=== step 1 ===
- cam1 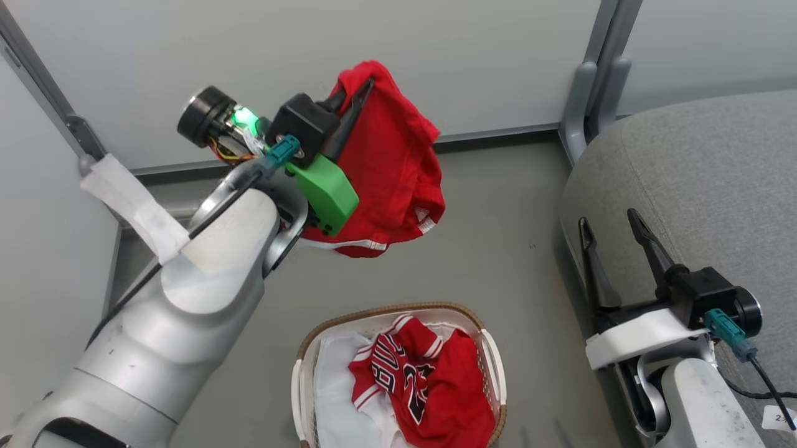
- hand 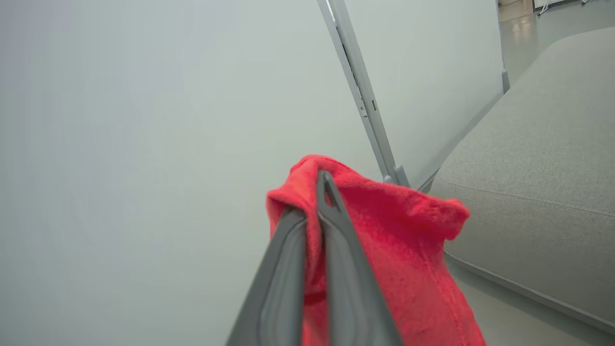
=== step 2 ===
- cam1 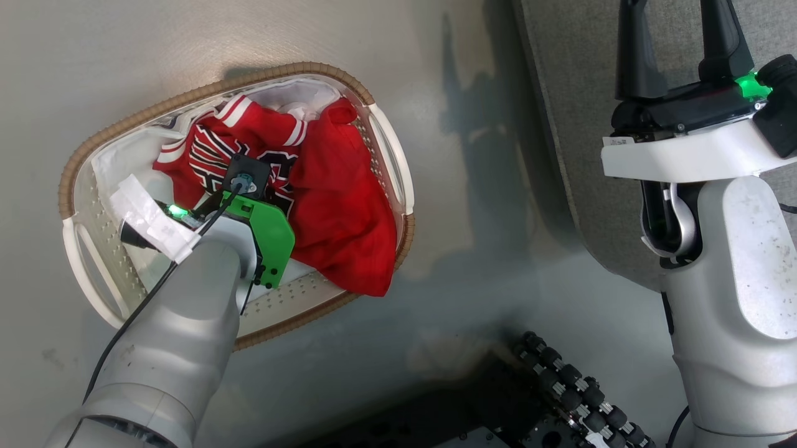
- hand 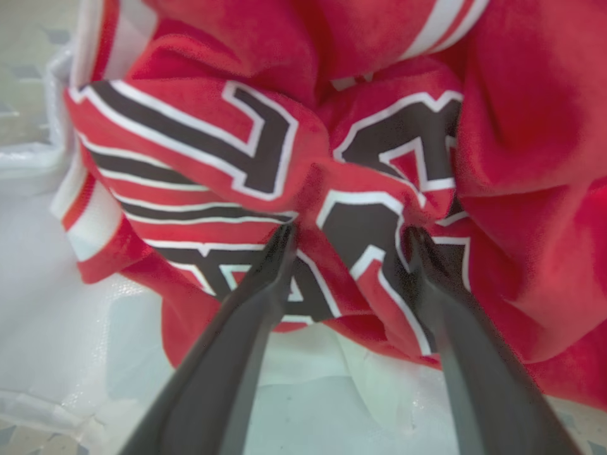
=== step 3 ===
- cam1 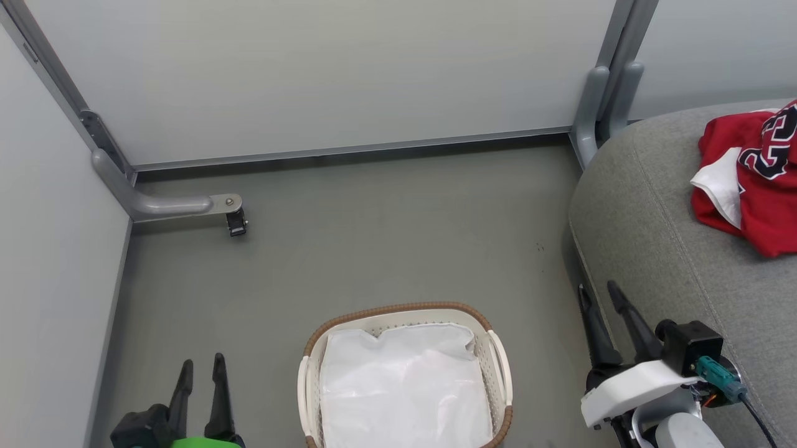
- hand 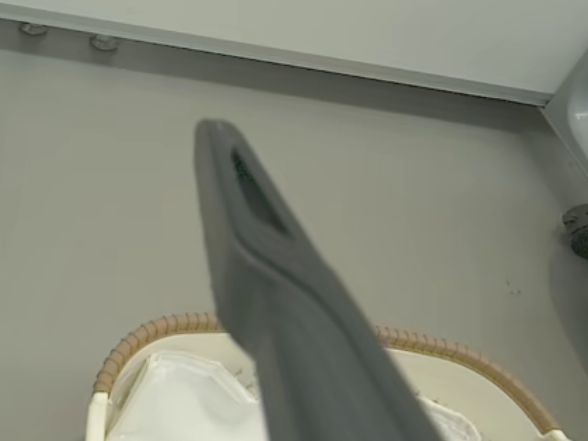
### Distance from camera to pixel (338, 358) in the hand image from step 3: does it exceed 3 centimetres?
Yes.

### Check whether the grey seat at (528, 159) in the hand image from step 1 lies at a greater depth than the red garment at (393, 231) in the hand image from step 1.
Yes.

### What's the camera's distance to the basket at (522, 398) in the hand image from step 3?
51.6 centimetres.

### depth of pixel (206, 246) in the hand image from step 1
54.2 centimetres.

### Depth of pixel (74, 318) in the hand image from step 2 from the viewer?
13.1 centimetres.

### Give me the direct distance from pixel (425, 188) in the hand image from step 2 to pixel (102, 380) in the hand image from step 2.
15.1 centimetres.

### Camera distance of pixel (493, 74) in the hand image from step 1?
115.2 centimetres.

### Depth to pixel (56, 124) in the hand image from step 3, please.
72.6 centimetres.

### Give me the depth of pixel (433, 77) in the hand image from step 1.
89.9 centimetres.

